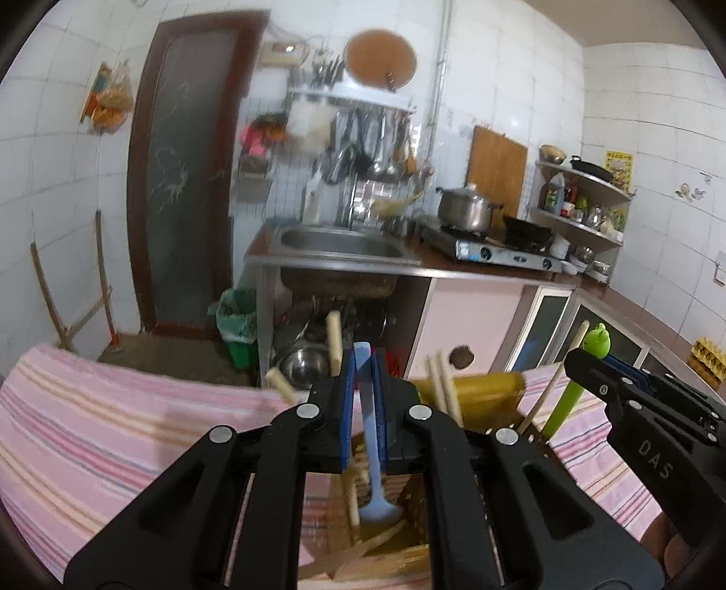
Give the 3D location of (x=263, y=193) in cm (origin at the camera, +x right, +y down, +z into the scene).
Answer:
(-47.4, -46.1, 122.9)

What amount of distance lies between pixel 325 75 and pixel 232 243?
945 mm

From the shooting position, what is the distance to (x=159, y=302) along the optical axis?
135.6 centimetres

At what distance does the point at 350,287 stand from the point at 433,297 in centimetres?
31.0

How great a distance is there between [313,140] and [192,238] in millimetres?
802

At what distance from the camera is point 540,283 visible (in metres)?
1.09

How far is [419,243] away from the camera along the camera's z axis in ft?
4.11

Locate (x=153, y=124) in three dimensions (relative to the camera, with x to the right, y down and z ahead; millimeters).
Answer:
(-1073, -845, 938)

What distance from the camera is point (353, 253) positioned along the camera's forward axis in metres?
0.95

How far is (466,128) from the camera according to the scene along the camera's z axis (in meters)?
1.29

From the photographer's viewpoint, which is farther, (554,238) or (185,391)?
(554,238)

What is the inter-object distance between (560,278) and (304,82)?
5.248ft

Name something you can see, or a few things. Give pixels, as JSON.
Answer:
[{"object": "blue spoon", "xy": [375, 454]}]

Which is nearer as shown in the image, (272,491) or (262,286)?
(272,491)

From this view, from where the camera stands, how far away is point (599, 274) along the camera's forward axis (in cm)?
132.8

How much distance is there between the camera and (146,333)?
1385 millimetres

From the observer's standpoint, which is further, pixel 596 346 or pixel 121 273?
pixel 121 273

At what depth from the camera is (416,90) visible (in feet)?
3.81
